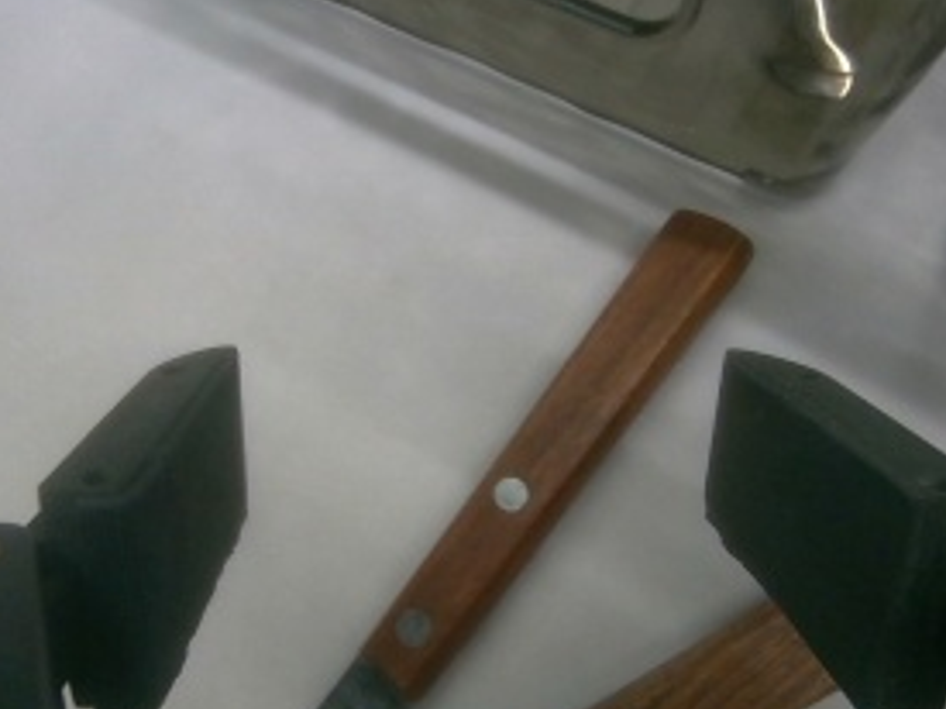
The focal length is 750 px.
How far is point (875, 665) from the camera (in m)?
0.07
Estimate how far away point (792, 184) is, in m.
0.14
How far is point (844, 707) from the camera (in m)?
0.12
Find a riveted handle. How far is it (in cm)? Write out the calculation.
Position in the image: (576, 397)
Edges: (387, 673), (720, 226)
Span in pixels = sqrt((720 - 387)**2 + (673 - 226)**2) = 557 px
Real span ~ 9.5 cm
Depth = focal length * real span / span in pixels = 750 * 9.5 / 557 = 12.8 cm
